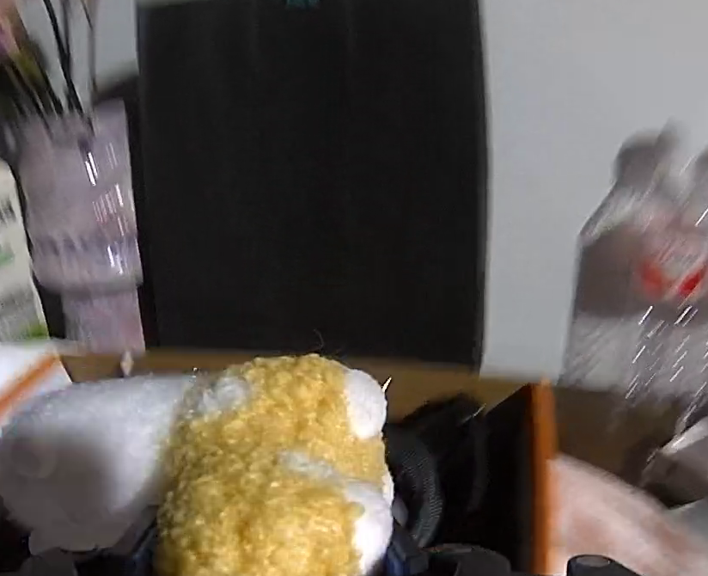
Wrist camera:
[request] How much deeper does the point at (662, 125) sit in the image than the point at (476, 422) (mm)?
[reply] 119 millimetres.
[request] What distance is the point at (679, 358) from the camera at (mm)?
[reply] 496 millimetres.
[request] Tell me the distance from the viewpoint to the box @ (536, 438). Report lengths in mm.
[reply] 292 millimetres.
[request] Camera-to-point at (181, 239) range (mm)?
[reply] 469 millimetres.
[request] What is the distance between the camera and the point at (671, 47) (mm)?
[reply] 415 millimetres.
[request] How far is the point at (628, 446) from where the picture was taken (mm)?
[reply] 446 millimetres.
